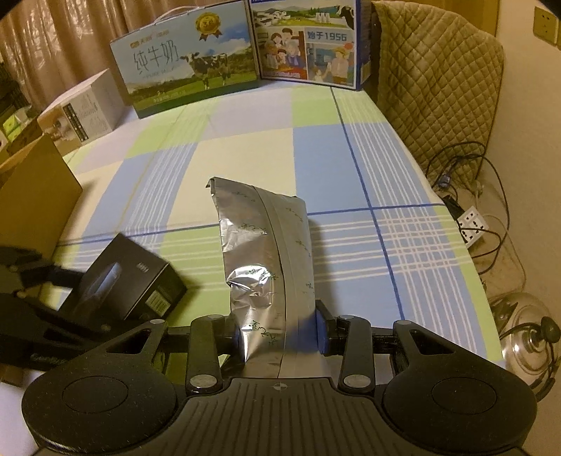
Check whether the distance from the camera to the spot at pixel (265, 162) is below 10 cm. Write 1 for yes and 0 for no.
0

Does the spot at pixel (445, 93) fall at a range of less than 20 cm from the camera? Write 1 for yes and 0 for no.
0

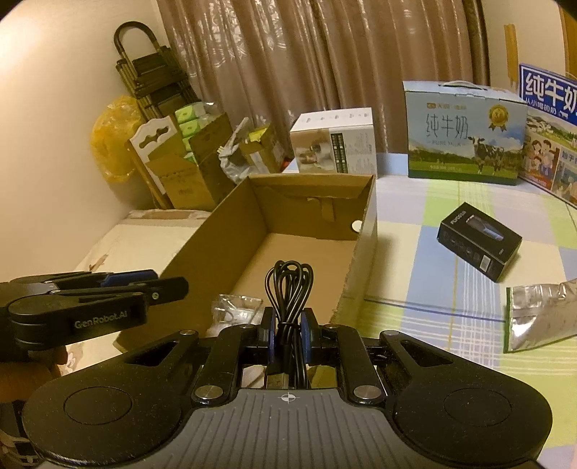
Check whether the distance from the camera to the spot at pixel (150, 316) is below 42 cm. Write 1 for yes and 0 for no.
1

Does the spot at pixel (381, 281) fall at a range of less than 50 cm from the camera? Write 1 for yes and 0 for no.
1

